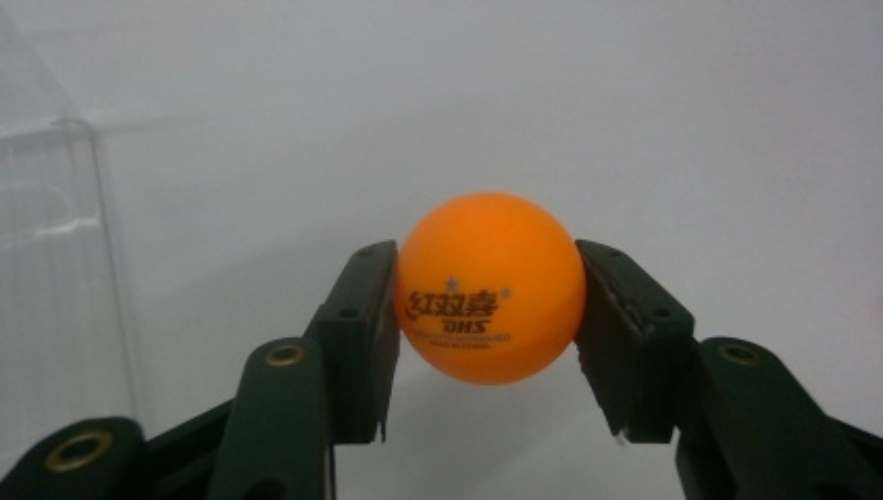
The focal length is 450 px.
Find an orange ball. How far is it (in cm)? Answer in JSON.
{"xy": [488, 301], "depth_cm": 6.8}
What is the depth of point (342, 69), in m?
0.230
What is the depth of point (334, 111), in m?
0.215
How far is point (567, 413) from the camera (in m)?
0.163
